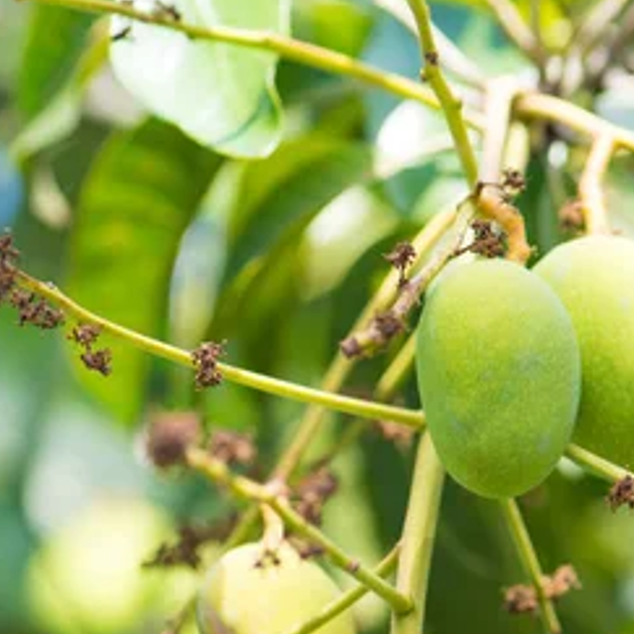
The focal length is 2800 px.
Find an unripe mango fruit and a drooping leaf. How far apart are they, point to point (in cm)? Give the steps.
Unripe mango fruit: at (497, 377), depth ≈ 69.0 cm
Drooping leaf: at (134, 243), depth ≈ 103.2 cm
Offset across the image ≈ 12.9 cm
Depth offset = 103.2 - 69.0 = 34.2 cm
Total distance = sqrt(offset across the image^2 + depth offset^2) = sqrt(12.9^2 + 34.2^2) = 36.6 cm
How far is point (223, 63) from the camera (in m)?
0.836
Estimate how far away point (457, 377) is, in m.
0.697
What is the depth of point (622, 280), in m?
0.736
